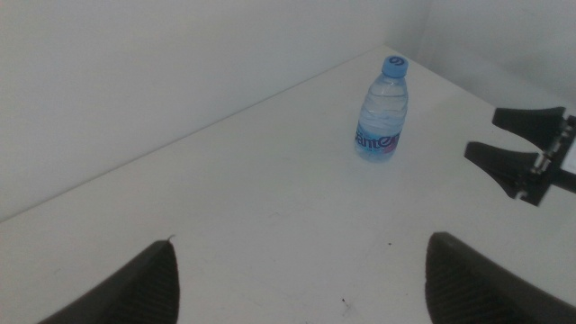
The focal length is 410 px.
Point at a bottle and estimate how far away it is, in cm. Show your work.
Position in the image: (381, 121)
Edges: (364, 102), (405, 112)
Size in pixels = √((405 - 364)² + (112 - 102)²) = 42 px
Actual size ≈ 5.9 cm
Depth = focal length × actual size / size in pixels = 410 × 5.9 / 42 = 57.6 cm
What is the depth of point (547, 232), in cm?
55.2
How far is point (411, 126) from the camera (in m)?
0.700
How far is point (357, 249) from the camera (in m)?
0.536
